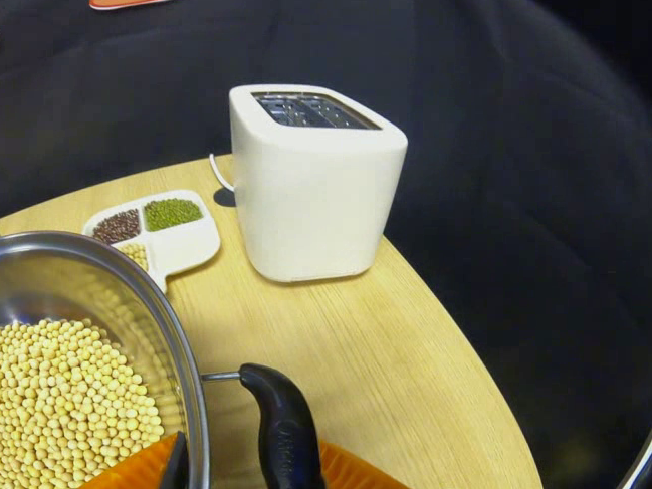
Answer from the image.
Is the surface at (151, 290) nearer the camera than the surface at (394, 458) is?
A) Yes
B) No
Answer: A) Yes
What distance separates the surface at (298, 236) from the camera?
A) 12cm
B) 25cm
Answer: B) 25cm
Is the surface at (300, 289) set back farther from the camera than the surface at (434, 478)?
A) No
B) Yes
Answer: B) Yes
